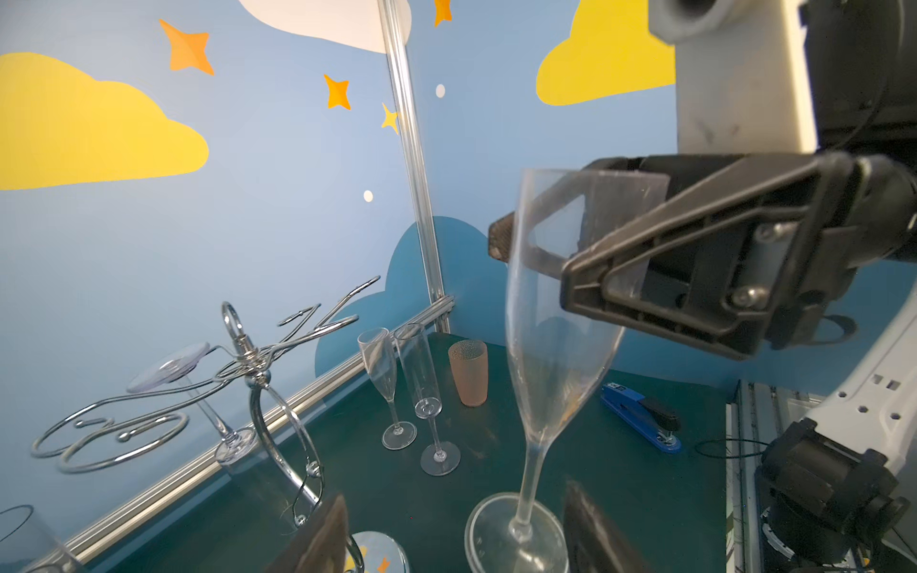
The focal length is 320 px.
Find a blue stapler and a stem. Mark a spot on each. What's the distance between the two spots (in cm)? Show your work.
Blue stapler: at (651, 419), depth ≈ 52.5 cm
Stem: at (520, 526), depth ≈ 20.6 cm
Gap in the image plane ≈ 28.5 cm
Depth gap = 52.5 − 20.6 = 31.9 cm
Total distance = √(gap in the image plane² + depth gap²) = √(28.5² + 31.9²) = 42.8 cm
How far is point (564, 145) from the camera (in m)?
0.647
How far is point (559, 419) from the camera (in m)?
0.147
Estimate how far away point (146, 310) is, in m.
0.477
